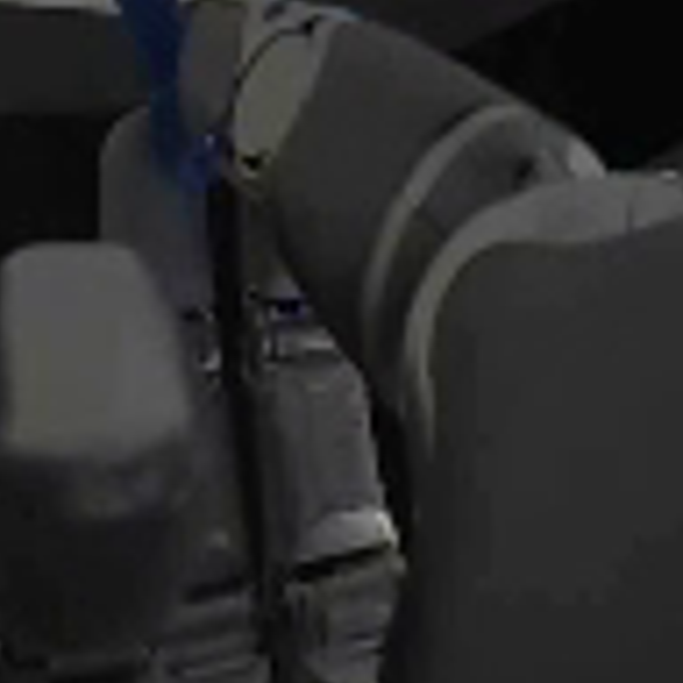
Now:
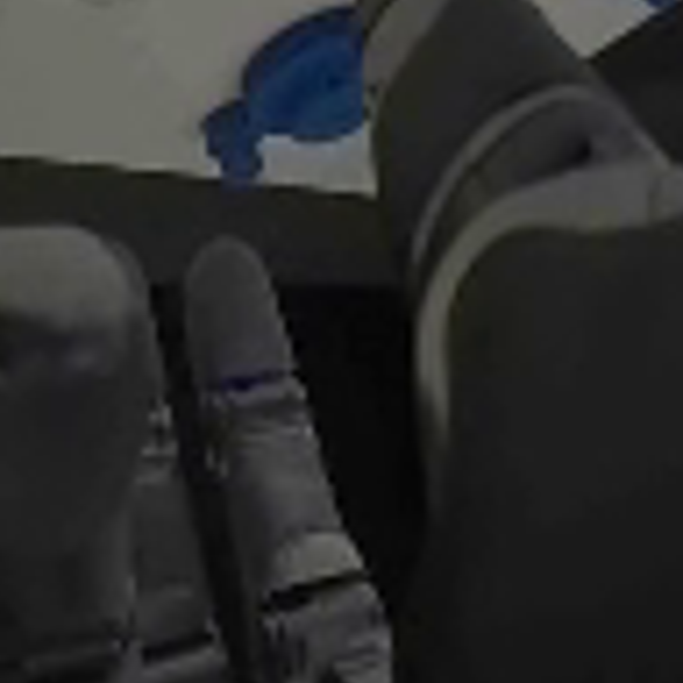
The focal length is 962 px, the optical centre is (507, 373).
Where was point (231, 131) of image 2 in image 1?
out of view
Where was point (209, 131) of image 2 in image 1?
out of view
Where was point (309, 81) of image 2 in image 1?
out of view
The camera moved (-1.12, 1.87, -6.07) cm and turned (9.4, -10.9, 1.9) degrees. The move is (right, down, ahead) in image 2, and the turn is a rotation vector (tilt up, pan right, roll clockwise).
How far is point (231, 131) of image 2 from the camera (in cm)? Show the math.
In image 1: out of view, so can't triangulate
Depth ≈ 31.3 cm
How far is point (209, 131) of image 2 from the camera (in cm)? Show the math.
In image 1: out of view, so can't triangulate
Depth ≈ 31.5 cm
